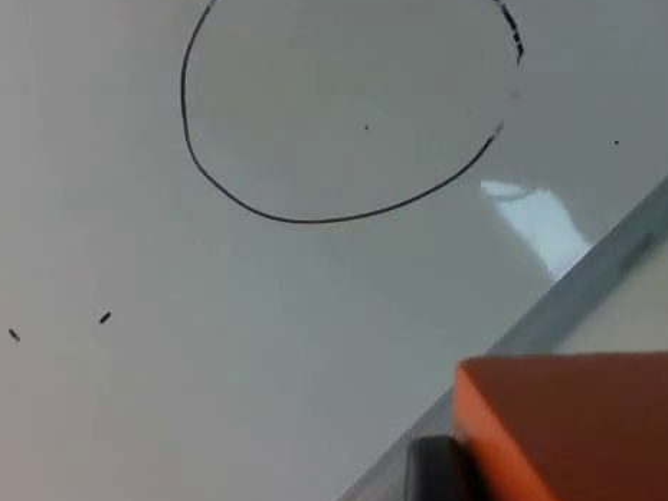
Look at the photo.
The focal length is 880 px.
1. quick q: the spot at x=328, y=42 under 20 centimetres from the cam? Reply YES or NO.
NO
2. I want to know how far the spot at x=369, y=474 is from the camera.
The depth is 36.7 centimetres.
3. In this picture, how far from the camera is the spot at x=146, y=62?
That's 37.0 centimetres.
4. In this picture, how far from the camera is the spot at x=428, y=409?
It's 37.0 centimetres away.
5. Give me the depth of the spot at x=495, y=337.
Estimated at 37.3 centimetres.
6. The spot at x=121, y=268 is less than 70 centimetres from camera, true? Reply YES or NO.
YES
